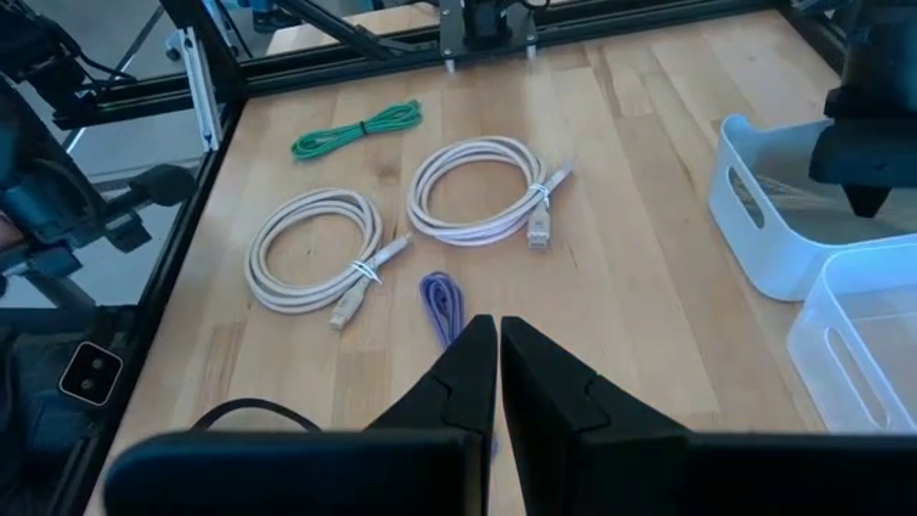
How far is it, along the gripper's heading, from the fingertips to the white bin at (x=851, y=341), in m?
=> 0.133
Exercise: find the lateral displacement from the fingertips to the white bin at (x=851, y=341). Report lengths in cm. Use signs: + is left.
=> -21.4
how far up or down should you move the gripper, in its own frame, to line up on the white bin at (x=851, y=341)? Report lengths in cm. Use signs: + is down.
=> 8.2
